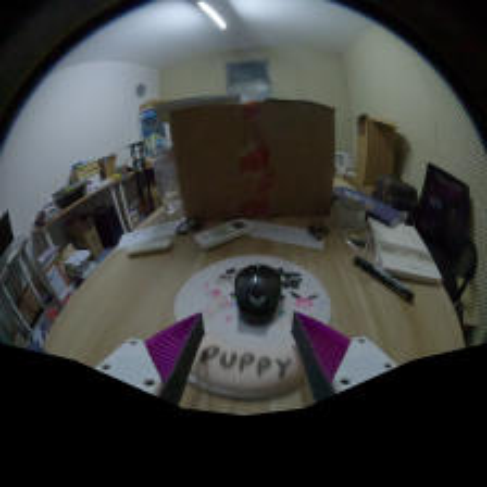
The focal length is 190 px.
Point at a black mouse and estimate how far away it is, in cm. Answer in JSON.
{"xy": [257, 288], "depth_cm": 24.4}
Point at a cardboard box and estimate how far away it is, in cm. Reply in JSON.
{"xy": [270, 157], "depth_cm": 43.1}
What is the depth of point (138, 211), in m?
2.412
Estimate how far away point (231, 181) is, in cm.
46.7
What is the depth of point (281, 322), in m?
0.233
